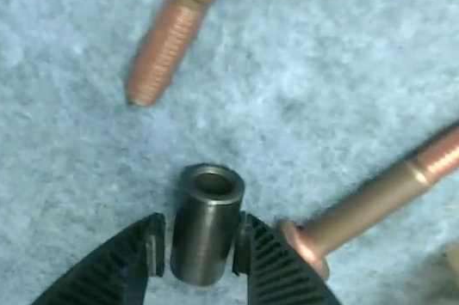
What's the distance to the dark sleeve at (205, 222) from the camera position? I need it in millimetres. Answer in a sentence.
Along the camera's viewing axis, the dark sleeve at (205, 222) is 99 millimetres out.

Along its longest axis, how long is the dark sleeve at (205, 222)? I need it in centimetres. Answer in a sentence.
Along its longest axis, the dark sleeve at (205, 222) measures 4 centimetres.

